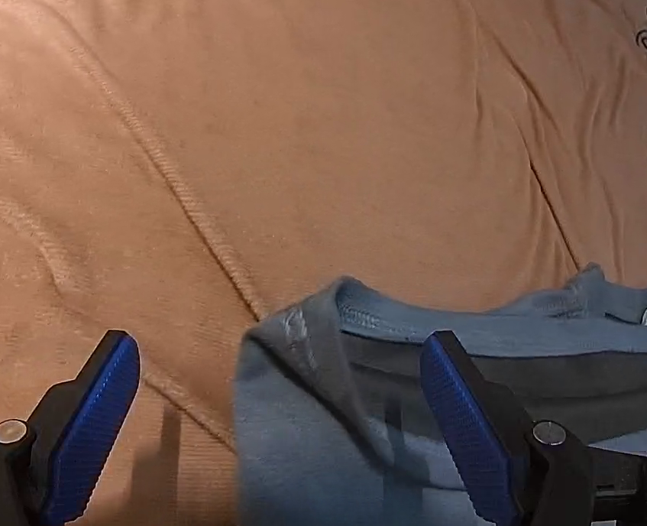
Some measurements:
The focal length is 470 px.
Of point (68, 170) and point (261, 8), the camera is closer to point (68, 170).
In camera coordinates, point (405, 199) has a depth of 9.7 inches.
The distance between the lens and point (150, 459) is 5.9 inches.
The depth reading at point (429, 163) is 10.4 inches.
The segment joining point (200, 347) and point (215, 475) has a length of 2.0 inches.
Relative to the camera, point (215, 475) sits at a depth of 6.1 inches.
